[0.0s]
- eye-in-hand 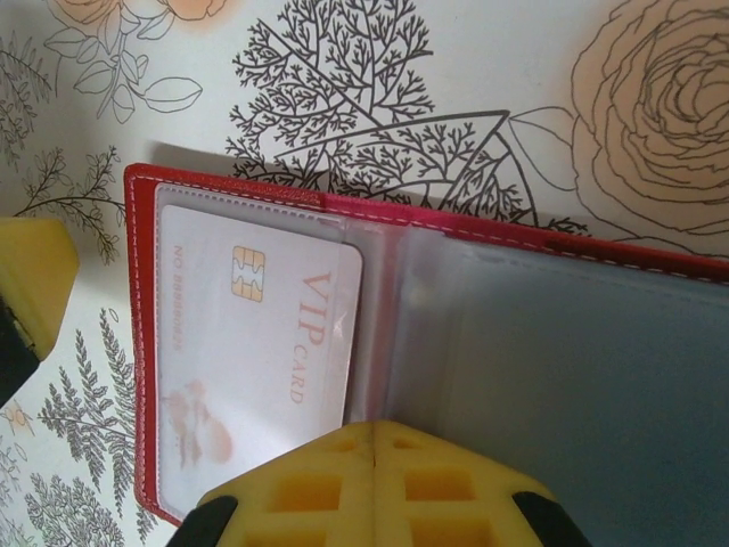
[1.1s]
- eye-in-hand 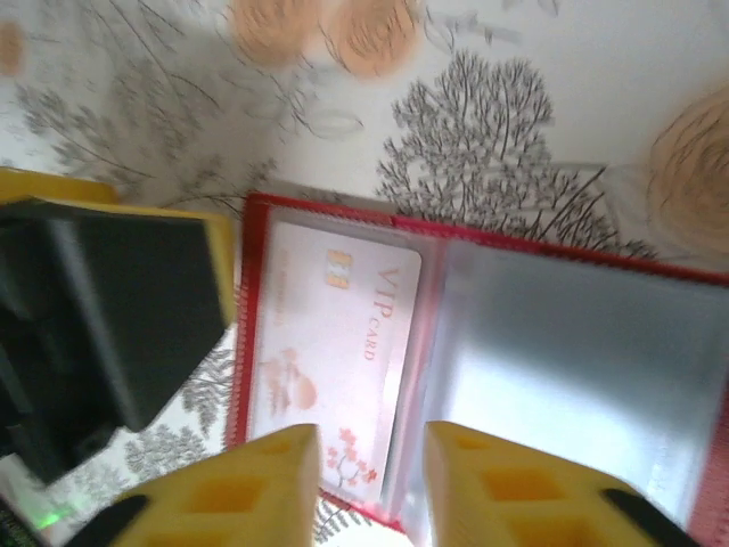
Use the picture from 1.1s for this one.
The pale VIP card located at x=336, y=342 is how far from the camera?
About 149 mm
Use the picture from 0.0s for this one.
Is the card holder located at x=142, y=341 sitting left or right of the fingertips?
Left
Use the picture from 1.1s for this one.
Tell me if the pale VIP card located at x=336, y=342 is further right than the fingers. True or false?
False
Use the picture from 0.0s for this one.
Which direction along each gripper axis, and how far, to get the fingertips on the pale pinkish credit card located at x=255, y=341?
28 mm left, 12 mm up, 20 mm forward
